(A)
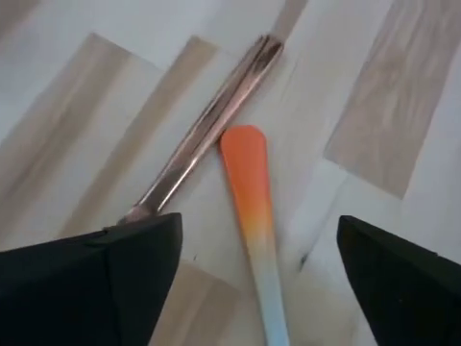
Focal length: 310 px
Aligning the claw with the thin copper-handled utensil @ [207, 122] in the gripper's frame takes 0.9in left and 1.0in up.
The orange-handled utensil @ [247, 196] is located 1.3in from the end effector's fingertips.
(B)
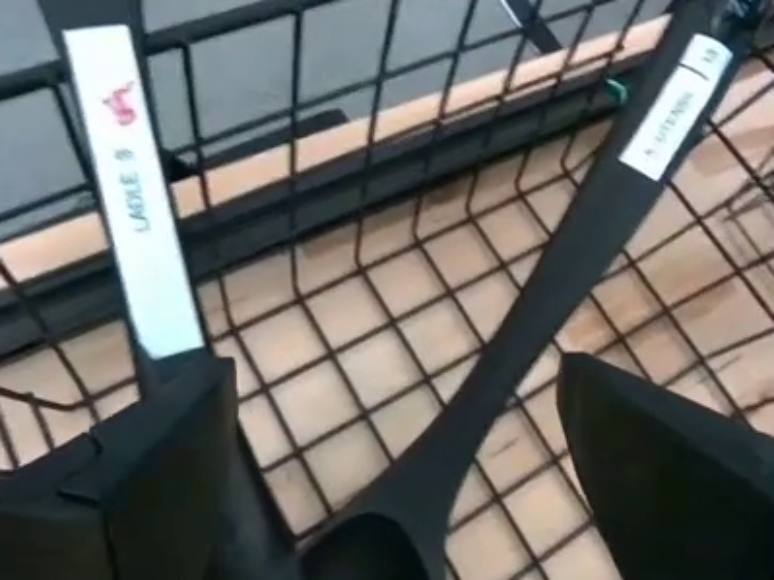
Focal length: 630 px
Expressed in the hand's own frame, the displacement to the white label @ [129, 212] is 2.2in left, 0.9in up and 1.2in forward.
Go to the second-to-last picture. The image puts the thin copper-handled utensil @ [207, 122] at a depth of 5.9in.
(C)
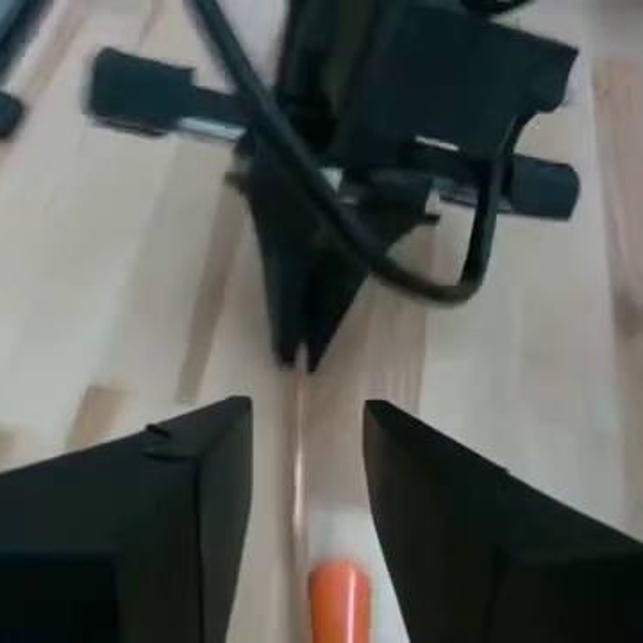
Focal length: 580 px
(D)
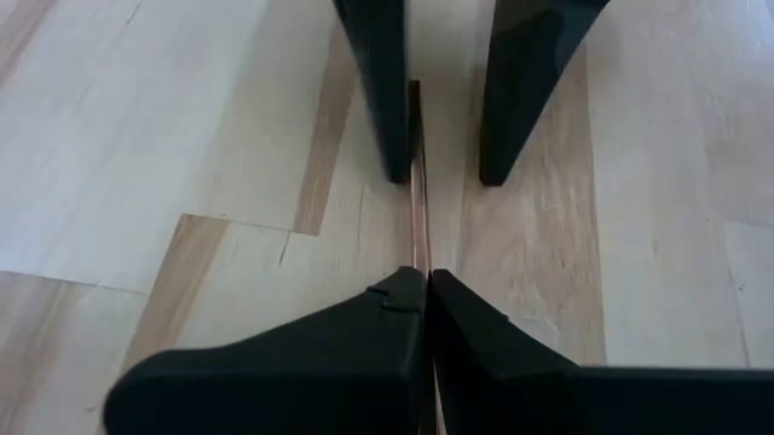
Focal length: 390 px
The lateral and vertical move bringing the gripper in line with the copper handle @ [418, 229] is 0.1in left and 0.6in up.
